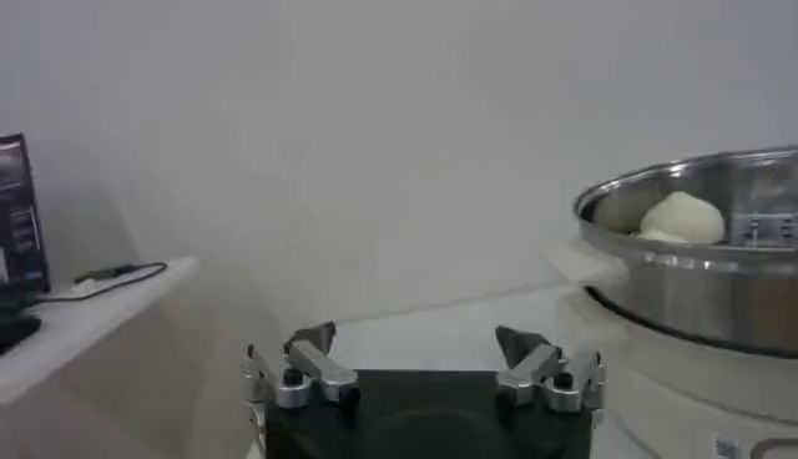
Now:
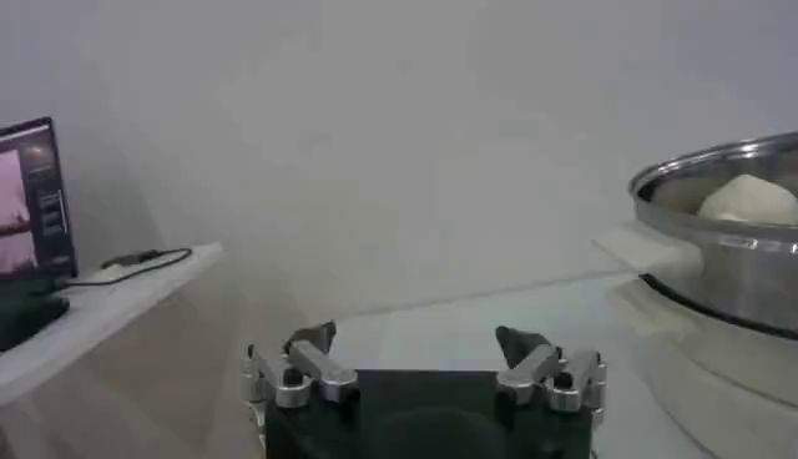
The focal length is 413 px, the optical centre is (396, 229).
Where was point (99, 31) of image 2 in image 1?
[72, 48]
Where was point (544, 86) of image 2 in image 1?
[506, 105]
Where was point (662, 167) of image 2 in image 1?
[604, 186]
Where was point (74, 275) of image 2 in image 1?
[46, 290]
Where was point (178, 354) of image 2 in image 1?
[155, 366]
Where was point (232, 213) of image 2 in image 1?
[208, 226]
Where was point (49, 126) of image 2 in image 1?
[20, 144]
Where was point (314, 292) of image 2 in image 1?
[290, 302]
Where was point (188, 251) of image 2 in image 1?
[163, 265]
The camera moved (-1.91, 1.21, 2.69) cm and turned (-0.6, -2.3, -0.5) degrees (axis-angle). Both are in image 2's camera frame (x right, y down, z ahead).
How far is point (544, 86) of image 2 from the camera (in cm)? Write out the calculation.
In image 1: (506, 105)
Lens distortion: small
With the camera's turn undone = (506, 105) rotated by (0.6, 2.3, 0.5) degrees = (525, 100)
Parallax in x = 525 - 544 = -19 px
Pixels from centre = 525 - 396 = 129 px
Depth = (focal length · move right - pixels from centre · move ahead) / parallax = (413 · (-1.91) - 129 · 2.69) / (-19) = (-788.83 - 347.01) / (-19) = -1135.84 / (-19) = 59.8 cm
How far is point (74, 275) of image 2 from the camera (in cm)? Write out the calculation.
In image 1: (46, 290)
Lens distortion: small
With the camera's turn undone = (46, 290) rotated by (0.6, 2.3, 0.5) degrees = (74, 281)
Parallax in y = 281 - 275 = 6 px, too small to triangulate
Depth by eye ≈ 64.0 cm
